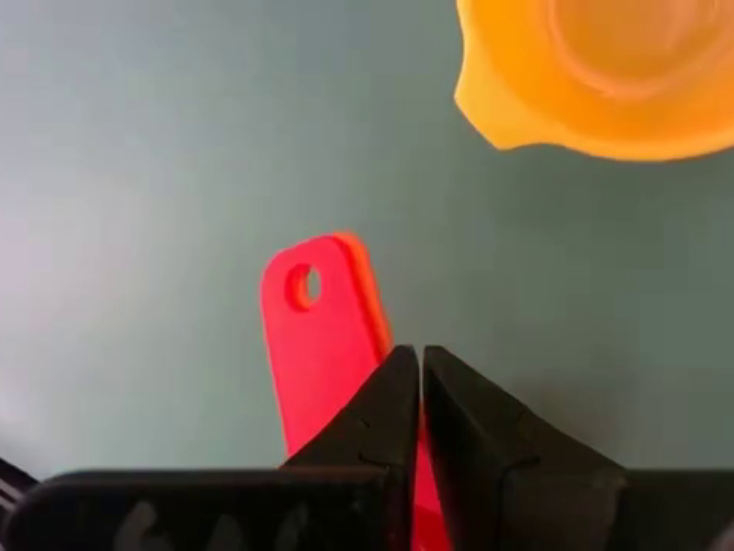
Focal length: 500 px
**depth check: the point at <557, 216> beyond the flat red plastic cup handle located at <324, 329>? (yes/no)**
yes

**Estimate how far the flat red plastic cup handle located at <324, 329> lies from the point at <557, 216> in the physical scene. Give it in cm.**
7.1

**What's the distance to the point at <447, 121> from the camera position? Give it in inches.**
5.5

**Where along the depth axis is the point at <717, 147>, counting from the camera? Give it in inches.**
3.3

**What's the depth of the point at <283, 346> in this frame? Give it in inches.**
4.6

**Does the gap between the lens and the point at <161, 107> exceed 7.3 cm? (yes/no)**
yes

